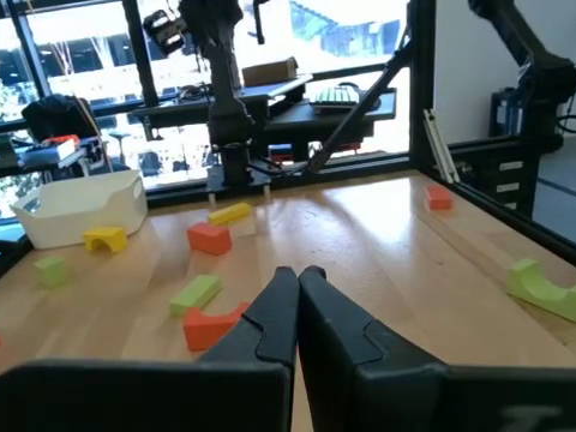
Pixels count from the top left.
The depth of the point at column 454, row 93 is 3.61 meters.
Along the camera's viewing axis, the point at column 483, row 55 is 3.53 meters out.
The straight-line distance between the point at column 498, row 379 and the point at column 454, row 93 is 4.03 meters.
The distance between the camera and the point at column 341, row 34 comes out to 3.42 meters.
Relative to the camera, the point at column 469, row 70 is deeper than the point at column 498, row 379 by 3.52 meters.
The point at column 75, row 83 is farther from the camera than the point at column 311, row 150 by 1.99 meters.
